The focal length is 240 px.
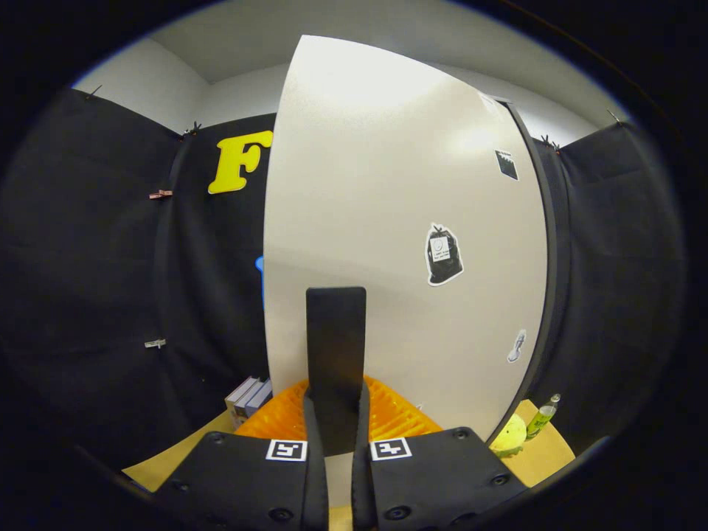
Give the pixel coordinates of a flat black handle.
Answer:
[335, 332]

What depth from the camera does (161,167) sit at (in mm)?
649

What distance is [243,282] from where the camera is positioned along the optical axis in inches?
28.54

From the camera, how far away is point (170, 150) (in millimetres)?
679

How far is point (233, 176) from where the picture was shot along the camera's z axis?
2.413ft

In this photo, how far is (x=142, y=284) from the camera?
23.40 inches

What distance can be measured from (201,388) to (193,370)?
0.288ft

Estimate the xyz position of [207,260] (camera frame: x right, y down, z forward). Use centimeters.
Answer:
(-48.9, -2.3, 70.7)

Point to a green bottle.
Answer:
(543, 417)

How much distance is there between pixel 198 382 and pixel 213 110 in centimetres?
138.1

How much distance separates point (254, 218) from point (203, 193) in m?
0.26

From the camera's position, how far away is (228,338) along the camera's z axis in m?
0.70

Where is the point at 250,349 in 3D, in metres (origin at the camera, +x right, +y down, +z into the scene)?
(-0.344, 0.320, 0.710)

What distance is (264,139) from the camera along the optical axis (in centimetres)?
73.8

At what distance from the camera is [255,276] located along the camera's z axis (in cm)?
72.8

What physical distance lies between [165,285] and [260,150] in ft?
2.14

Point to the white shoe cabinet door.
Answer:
(393, 184)
